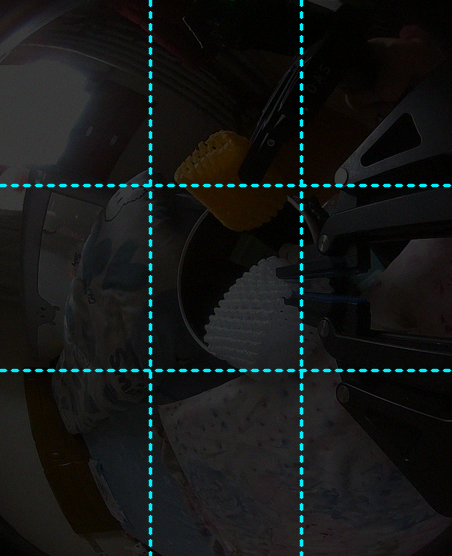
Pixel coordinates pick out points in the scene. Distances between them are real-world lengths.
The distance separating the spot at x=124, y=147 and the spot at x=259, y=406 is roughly 152.8 centimetres.
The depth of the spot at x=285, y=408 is 18.9 centimetres.
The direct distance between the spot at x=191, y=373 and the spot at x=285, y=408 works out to 24.2 centimetres.
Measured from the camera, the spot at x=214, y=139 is 13.3 centimetres away.
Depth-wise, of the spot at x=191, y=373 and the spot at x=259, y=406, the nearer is the spot at x=259, y=406.
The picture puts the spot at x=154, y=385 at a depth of 37.6 centimetres.
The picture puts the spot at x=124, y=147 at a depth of 105.3 centimetres.
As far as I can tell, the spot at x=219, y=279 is 34.2 centimetres from the camera.
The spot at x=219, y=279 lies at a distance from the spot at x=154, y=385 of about 24.9 centimetres.
